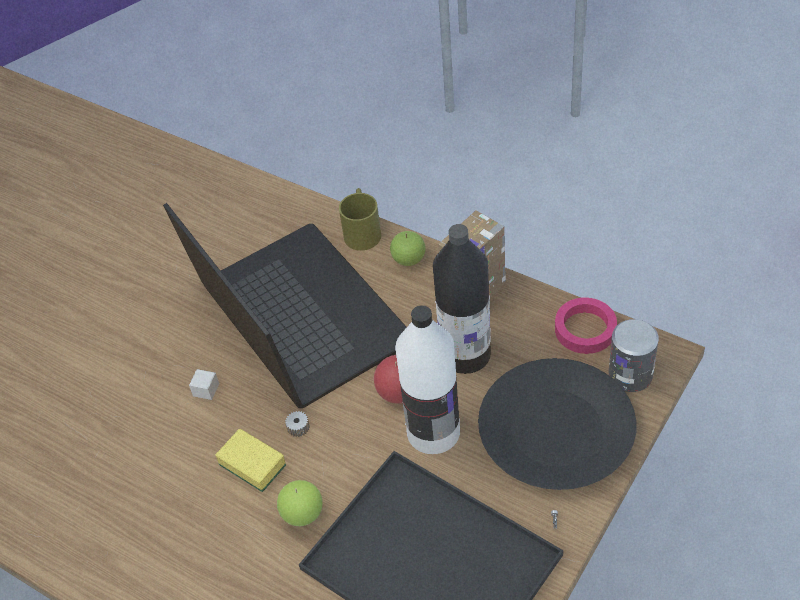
<question>Determine whether the bottle at pixel 464,299 is positioned farther from the camera than the spot at pixel 201,34.</question>
<answer>no</answer>
<question>How far is it from the laptop at pixel 300,310 over to the mug at pixel 360,221? Measure in feet.</question>
<answer>about 0.6 feet</answer>
<question>What's the range from the camera to the spot at pixel 179,404? Measure in feet.</question>
<answer>about 6.6 feet</answer>
<question>In three-dimensional space, how far apart are the gear at pixel 297,424 and the bottle at pixel 464,299? Measure in feet.</question>
<answer>about 1.2 feet</answer>
<question>Checking: how far is the spot at pixel 398,578 from my camera right now? Measure in feet.</question>
<answer>about 5.8 feet</answer>
<question>what's the real distance the spot at pixel 612,533 to the spot at pixel 398,578
Measure in feet.</question>
<answer>about 3.3 feet</answer>
<question>Depth to the spot at pixel 503,140, please. Measure in feet.</question>
<answer>about 11.4 feet</answer>
<question>Depth to the laptop at pixel 300,310, please. Measure in feet.</question>
<answer>about 6.9 feet</answer>
